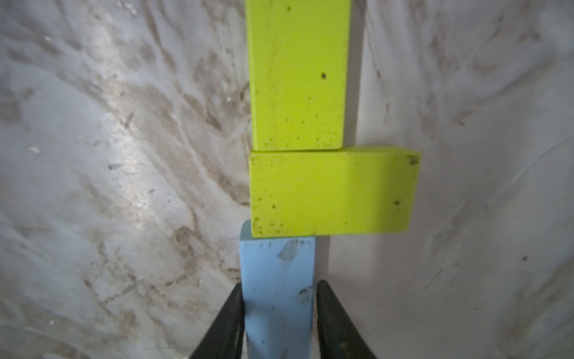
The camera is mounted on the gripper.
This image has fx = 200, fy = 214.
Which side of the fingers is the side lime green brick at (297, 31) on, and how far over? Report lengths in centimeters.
right by 0.4 centimetres

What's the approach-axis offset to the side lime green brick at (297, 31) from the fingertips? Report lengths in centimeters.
0.6 centimetres

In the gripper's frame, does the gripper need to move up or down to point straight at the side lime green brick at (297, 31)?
up

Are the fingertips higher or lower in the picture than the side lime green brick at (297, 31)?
lower

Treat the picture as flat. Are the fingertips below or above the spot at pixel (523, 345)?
above

